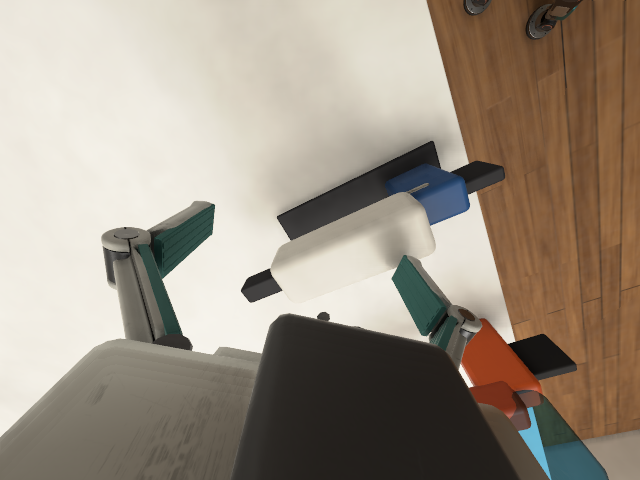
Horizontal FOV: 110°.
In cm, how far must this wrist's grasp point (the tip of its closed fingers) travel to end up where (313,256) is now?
2.4

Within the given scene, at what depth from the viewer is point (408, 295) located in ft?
0.513

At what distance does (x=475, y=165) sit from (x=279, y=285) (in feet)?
0.738

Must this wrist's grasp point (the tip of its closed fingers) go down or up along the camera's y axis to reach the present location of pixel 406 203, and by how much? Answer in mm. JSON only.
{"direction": "up", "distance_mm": 32}

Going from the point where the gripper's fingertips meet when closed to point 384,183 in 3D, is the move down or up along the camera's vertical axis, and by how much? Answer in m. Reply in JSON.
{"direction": "up", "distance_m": 0.073}

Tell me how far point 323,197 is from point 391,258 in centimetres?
13.3

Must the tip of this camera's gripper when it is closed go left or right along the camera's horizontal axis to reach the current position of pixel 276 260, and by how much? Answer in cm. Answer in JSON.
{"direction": "left", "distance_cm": 3.3}

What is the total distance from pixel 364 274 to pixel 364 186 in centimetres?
12.8

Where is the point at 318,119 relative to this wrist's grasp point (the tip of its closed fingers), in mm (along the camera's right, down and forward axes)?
(5, -140, 84)

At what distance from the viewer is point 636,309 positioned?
4.668 feet

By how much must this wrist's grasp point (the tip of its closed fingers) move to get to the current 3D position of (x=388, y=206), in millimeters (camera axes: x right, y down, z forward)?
(65, -32, 18)

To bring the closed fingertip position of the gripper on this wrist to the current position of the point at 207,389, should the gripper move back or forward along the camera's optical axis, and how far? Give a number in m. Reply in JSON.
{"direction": "back", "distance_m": 0.131}

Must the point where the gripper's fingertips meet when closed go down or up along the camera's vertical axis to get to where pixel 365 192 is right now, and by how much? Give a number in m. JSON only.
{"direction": "up", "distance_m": 0.063}

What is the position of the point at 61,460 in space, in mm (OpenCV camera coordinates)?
(-34, 29, 30)

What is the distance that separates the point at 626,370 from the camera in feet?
5.495

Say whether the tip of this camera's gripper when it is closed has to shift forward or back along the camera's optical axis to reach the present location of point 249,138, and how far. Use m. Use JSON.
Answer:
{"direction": "forward", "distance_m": 0.095}

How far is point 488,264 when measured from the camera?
333 mm

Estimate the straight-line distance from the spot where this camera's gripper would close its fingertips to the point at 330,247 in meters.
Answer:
0.024

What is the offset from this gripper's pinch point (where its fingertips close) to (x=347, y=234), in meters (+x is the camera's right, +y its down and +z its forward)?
(0.030, -0.008, 0.015)

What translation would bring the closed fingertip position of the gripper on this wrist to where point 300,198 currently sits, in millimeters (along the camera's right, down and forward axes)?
(-19, -58, 125)
